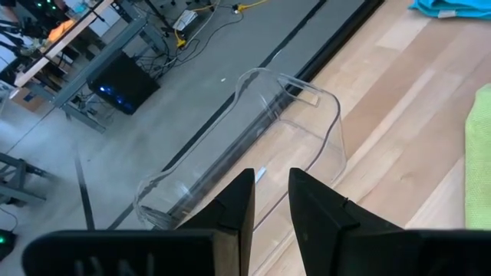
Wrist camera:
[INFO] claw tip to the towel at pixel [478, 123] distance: 295mm.
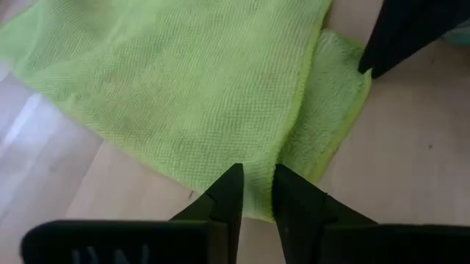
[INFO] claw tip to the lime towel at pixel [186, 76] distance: 86mm.
